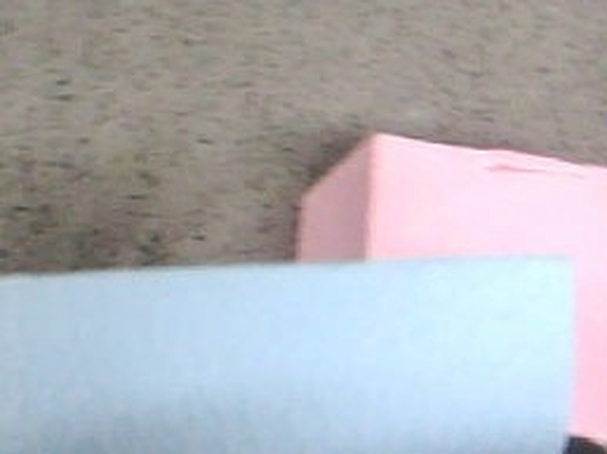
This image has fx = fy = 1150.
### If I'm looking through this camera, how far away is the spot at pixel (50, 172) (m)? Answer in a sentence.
In this image, the depth of the spot at pixel (50, 172) is roughly 0.285 meters.

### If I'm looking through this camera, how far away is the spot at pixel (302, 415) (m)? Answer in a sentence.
In this image, the depth of the spot at pixel (302, 415) is roughly 0.102 meters.

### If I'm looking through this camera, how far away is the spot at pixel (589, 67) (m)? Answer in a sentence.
In this image, the depth of the spot at pixel (589, 67) is roughly 0.331 meters.

